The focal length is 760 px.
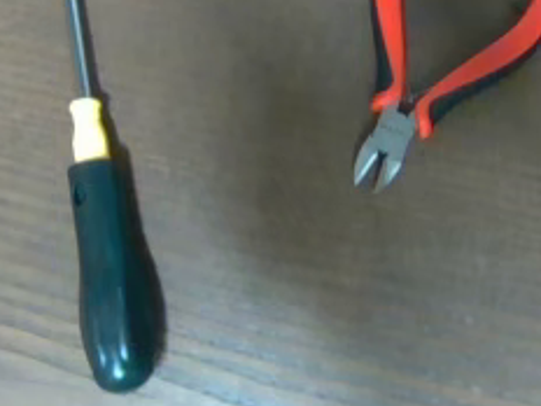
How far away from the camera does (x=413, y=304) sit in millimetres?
266

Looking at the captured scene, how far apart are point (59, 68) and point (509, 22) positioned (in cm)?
17.1

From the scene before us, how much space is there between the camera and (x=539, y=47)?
0.898ft

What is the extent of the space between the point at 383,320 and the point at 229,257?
58mm

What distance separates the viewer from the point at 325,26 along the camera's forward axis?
283 millimetres

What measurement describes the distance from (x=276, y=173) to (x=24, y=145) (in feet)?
0.30

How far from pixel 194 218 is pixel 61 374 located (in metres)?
0.07

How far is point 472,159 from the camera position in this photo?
271 millimetres

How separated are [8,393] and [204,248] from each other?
8.1 cm

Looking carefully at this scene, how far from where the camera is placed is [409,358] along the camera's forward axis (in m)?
0.26

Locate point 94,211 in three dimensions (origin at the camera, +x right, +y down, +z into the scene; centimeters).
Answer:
(-5.8, 0.2, 26.3)

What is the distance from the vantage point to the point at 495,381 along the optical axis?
0.851ft

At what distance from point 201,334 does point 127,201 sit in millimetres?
53

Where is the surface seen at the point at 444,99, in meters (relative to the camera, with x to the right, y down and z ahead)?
(0.062, -0.037, 0.264)

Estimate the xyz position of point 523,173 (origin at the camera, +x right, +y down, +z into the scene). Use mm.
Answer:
(92, -11, 268)

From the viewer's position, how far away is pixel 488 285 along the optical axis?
0.867ft

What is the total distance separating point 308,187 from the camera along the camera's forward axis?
0.901ft

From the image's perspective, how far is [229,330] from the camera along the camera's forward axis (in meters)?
0.27
